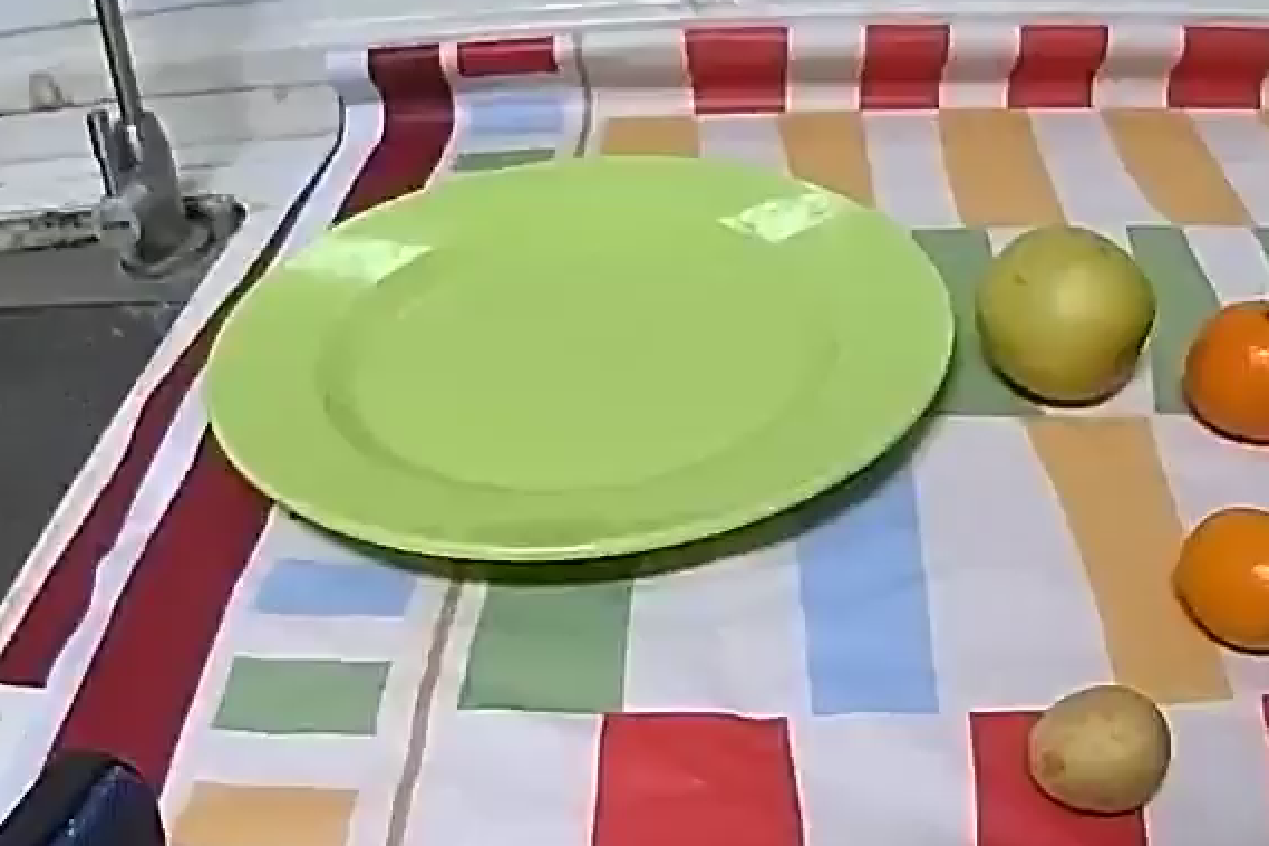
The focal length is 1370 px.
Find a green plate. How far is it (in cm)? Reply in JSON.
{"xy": [625, 351], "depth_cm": 41.5}
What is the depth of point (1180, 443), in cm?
37.0
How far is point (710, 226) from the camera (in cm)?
46.6
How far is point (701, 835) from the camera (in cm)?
26.9
